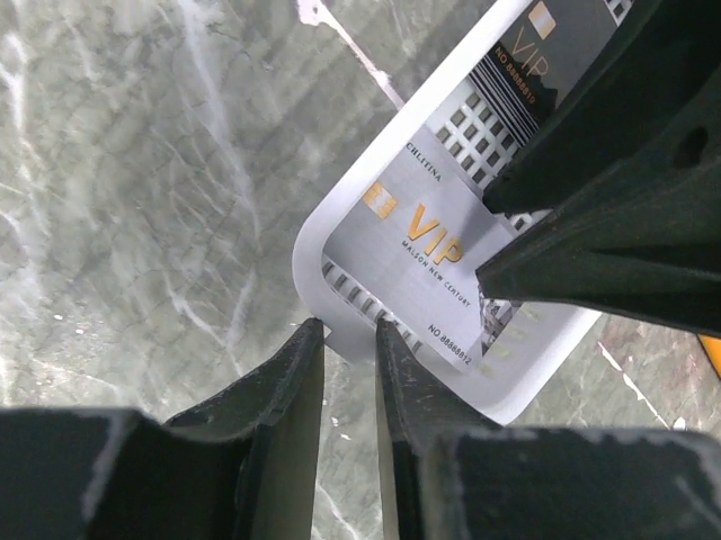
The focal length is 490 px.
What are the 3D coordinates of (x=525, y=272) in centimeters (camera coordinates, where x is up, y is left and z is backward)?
(-0.1, -5.1, -14.9)

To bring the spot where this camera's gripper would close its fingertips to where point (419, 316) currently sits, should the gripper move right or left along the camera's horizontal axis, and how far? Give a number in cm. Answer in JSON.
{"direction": "right", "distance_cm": 2.5}

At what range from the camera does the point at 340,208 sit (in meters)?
0.14

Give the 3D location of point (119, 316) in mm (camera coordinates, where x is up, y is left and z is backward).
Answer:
(-16, 81, -164)

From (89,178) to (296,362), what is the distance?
0.329 feet

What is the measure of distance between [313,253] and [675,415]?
0.803 feet

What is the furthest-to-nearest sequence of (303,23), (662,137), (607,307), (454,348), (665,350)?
(665,350), (454,348), (303,23), (607,307), (662,137)

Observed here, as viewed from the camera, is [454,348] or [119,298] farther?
[454,348]

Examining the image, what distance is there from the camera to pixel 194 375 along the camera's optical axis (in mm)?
176

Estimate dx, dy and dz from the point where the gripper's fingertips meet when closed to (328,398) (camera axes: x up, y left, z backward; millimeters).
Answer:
(-33, 11, -46)

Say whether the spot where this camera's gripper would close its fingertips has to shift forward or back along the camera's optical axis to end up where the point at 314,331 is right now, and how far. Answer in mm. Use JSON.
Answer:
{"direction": "back", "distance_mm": 21}

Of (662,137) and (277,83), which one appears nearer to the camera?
(662,137)

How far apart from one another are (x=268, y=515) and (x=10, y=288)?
0.14m

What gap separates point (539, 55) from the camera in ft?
0.59

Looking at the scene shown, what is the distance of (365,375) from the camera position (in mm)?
198

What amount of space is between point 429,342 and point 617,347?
0.12 m

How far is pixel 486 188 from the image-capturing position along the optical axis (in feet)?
0.61

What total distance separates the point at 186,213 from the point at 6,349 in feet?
0.23

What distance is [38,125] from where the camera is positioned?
14.8cm

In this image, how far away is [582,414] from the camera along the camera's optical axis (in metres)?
0.24

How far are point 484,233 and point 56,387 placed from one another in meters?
0.16

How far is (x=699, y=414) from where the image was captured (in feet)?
0.90

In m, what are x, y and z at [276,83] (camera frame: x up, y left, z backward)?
(0.064, 0.029, -0.168)

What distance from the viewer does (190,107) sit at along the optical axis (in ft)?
0.53

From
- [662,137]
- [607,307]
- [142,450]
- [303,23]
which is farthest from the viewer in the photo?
[303,23]

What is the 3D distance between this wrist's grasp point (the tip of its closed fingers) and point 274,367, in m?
0.05

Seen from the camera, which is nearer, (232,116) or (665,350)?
(232,116)
